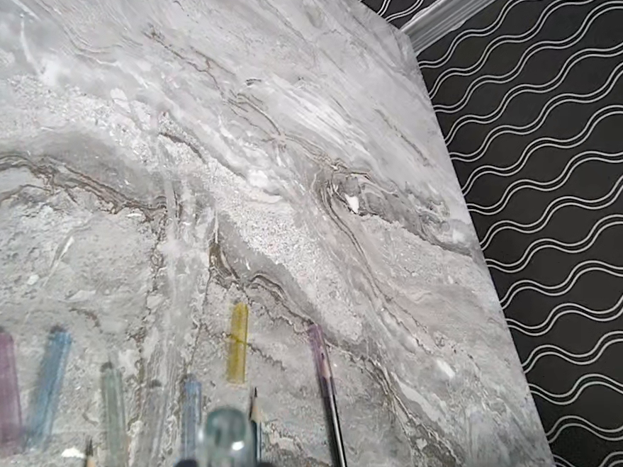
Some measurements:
Of pixel 117,303 and pixel 273,320, the one farther from the camera is pixel 273,320.
Of pixel 558,237 and pixel 91,122, the lower depth value goes to pixel 91,122.
Relative to the camera, pixel 582,25 sits at a depth of 68 cm.
Between pixel 286,338 and pixel 446,244, the lens is nearest to pixel 286,338.
